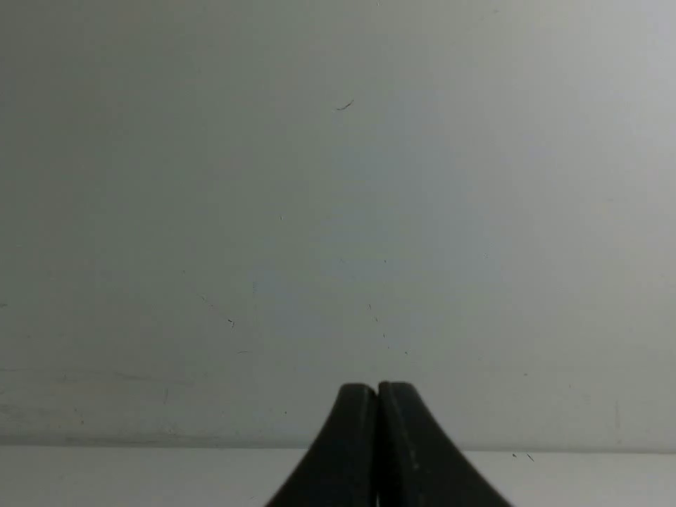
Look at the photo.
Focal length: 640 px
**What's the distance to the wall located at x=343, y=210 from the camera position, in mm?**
785 mm

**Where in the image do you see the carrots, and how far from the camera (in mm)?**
carrots not found

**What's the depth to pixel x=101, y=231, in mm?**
851 mm

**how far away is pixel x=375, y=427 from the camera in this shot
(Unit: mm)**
96 mm

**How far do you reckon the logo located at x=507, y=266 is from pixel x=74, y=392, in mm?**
logo not found

